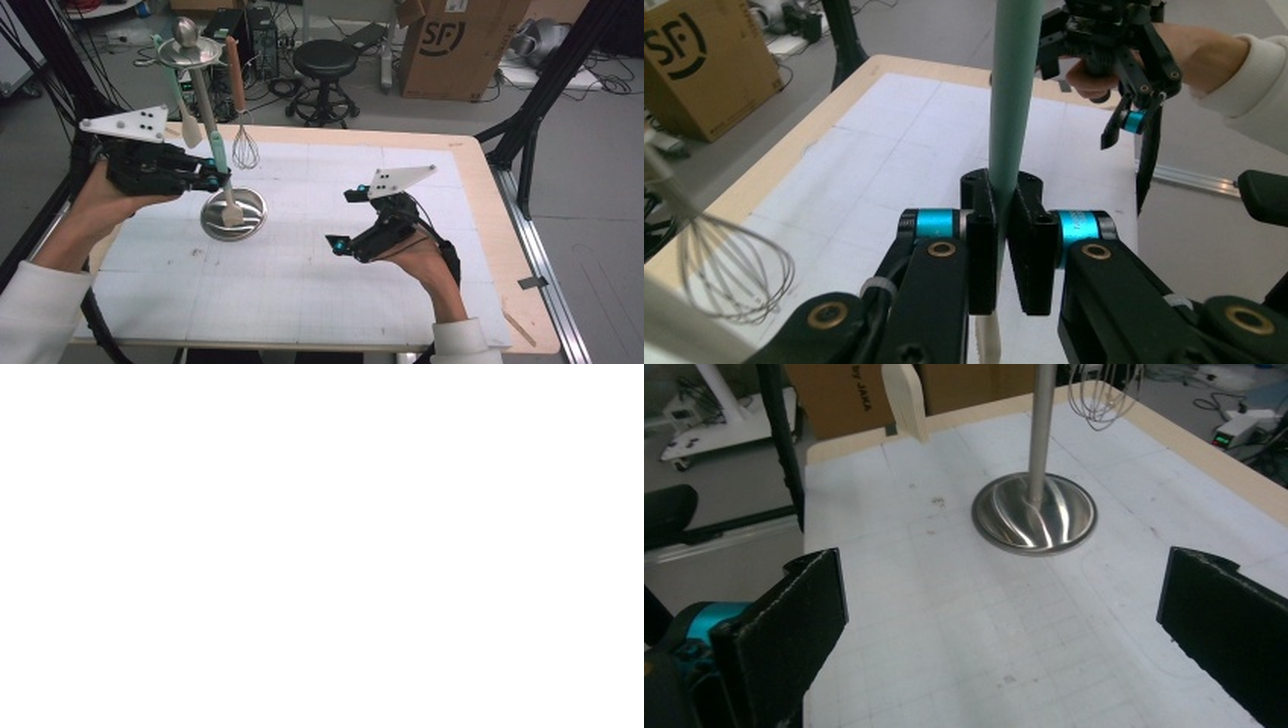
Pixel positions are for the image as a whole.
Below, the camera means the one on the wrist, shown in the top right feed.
the teal handle at pixel (1016,91) vs the spot at (884,80) farther: The spot at (884,80).
depth to the spot at (735,151): 1469 millimetres.
3D distance between the spot at (1016,52) and the teal handle at pixel (1016,91): 9 millimetres.
distance camera to the spot at (1016,52): 75 millimetres.
